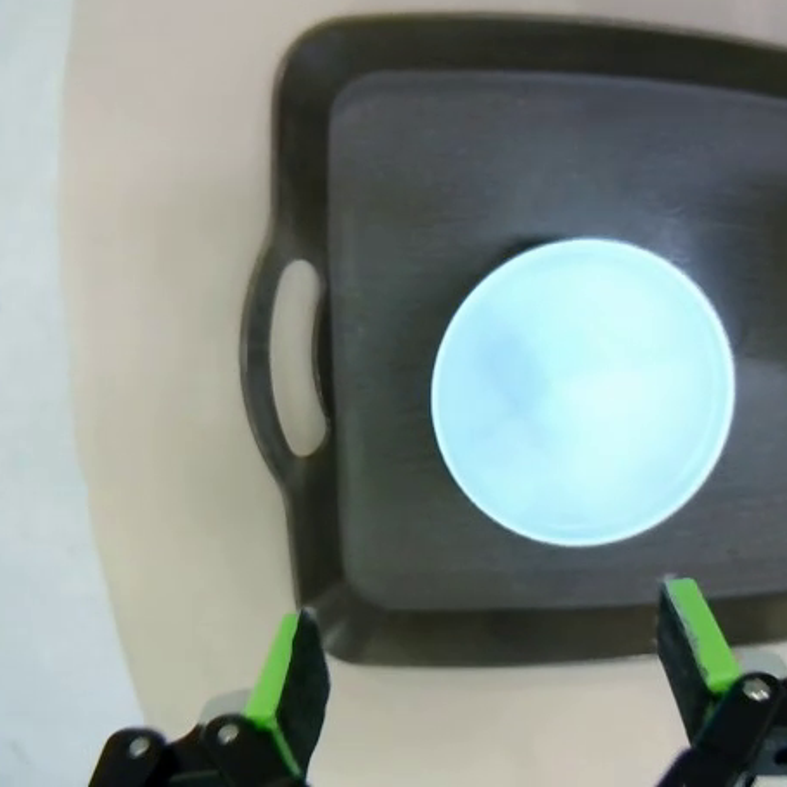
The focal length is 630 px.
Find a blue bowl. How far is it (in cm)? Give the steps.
Position in the image: (583, 381)
Edge pixels: (582, 239), (582, 545)
Size in pixels = 545 − 239 = 306 px
Actual size ≈ 13.4 cm
Depth = focal length × actual size / size in pixels = 630 × 13.4 / 306 = 27.6 cm
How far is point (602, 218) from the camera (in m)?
0.27
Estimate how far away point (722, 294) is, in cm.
28.3
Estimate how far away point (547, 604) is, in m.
0.30
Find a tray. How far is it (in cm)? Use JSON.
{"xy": [445, 146], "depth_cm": 25.7}
